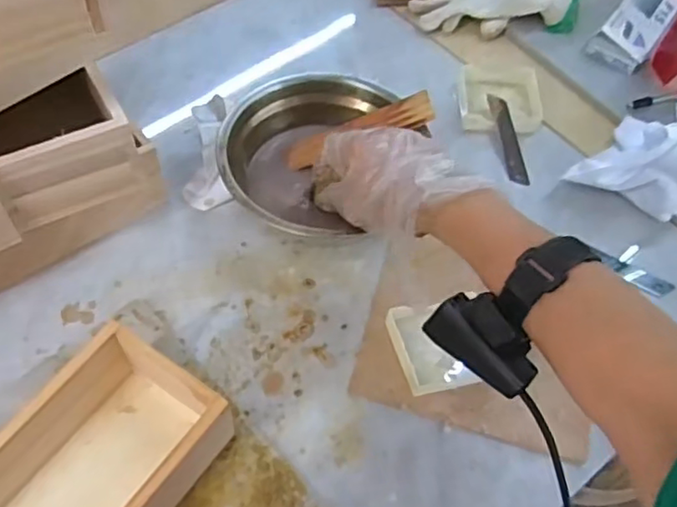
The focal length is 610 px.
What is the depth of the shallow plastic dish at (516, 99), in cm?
60.7
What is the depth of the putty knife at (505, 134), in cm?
58.4
